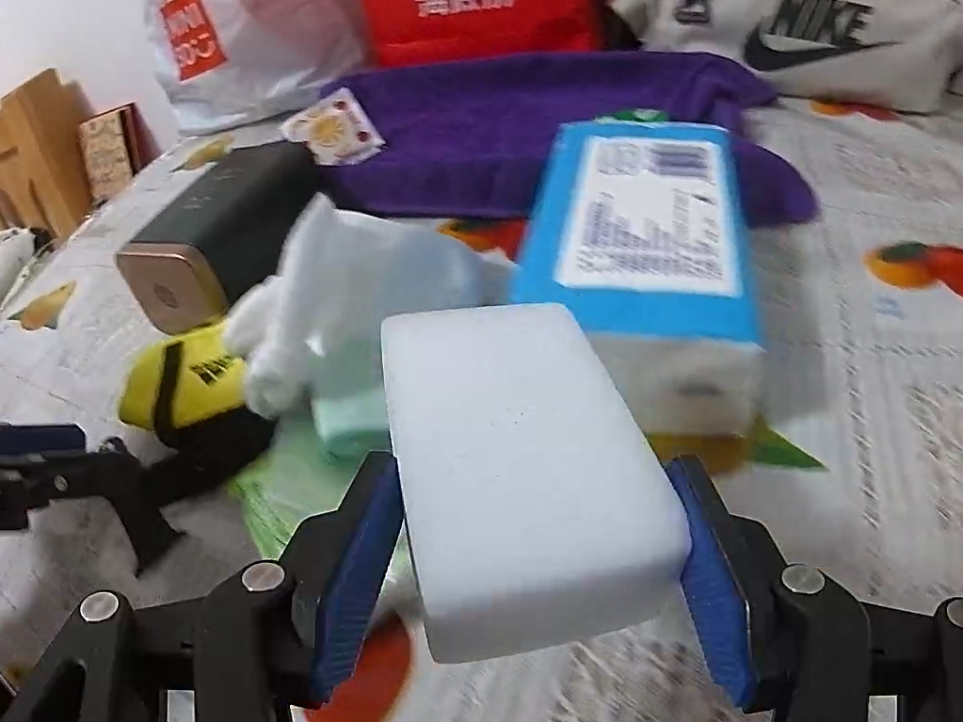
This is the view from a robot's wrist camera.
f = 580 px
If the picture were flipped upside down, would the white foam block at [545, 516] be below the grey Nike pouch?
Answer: No.
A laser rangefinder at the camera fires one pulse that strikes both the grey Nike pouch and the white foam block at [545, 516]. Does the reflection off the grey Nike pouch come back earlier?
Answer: No.
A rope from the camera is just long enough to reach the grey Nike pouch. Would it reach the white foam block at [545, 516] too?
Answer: Yes.
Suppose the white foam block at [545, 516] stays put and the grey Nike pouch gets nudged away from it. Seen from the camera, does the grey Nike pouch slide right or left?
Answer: Right.
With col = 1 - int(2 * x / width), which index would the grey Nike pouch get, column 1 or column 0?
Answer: Column 0.
